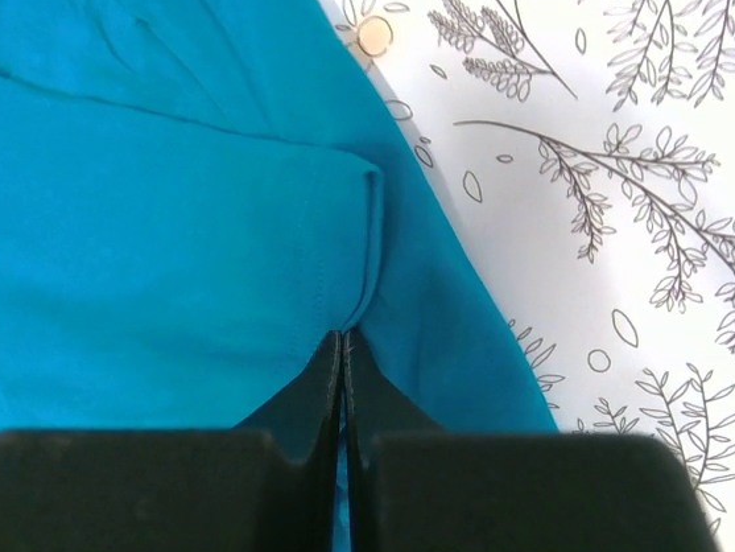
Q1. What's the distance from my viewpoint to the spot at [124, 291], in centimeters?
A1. The distance from the camera to the spot at [124, 291] is 17.4 cm.

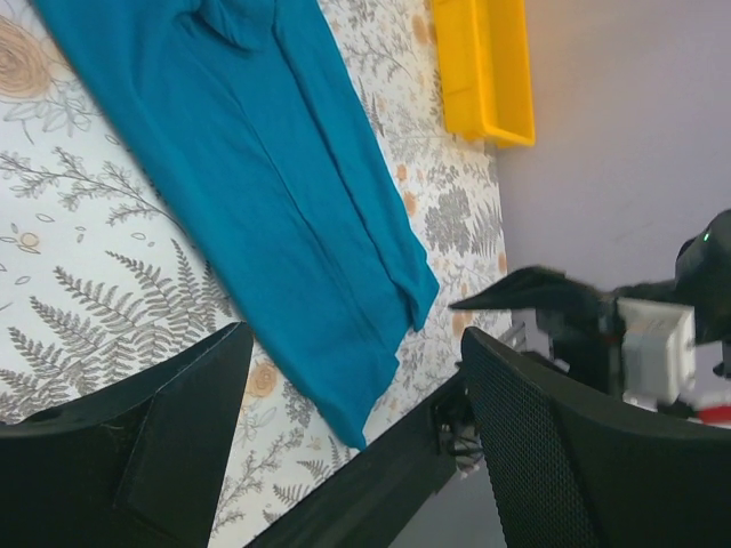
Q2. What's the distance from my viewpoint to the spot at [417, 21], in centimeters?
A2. The distance from the camera to the spot at [417, 21] is 58.4 cm.

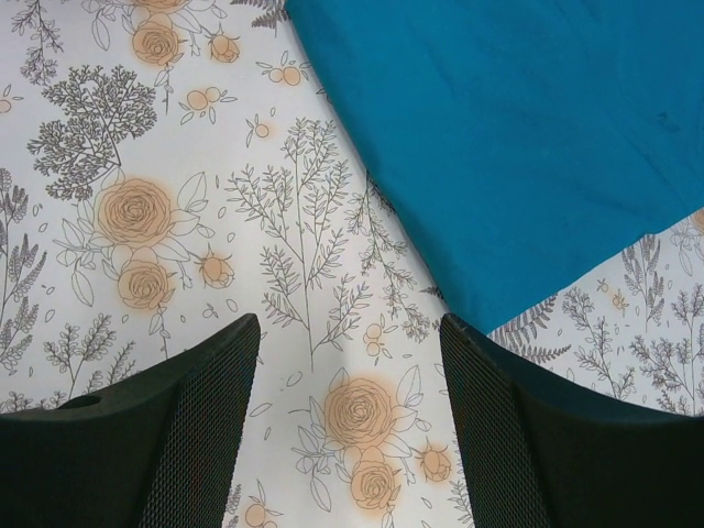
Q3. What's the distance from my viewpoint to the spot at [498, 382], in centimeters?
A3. The distance from the camera to the spot at [498, 382] is 9.0 cm.

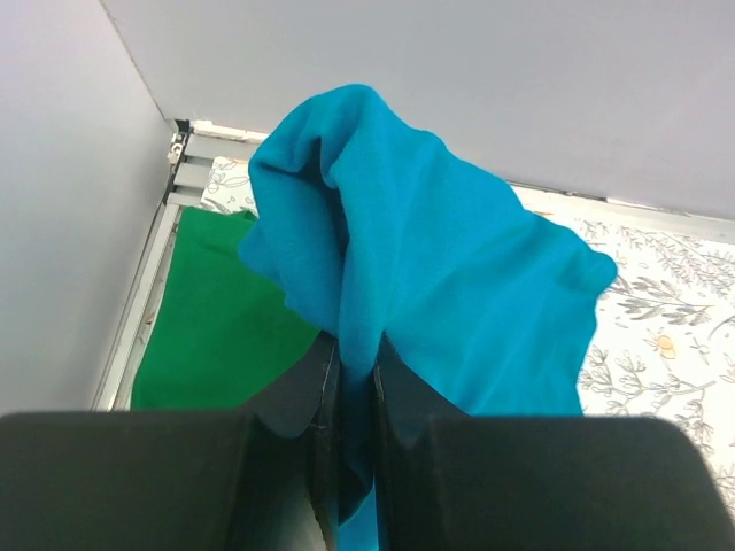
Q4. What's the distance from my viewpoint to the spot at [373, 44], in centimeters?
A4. The distance from the camera to the spot at [373, 44] is 27.7 cm.

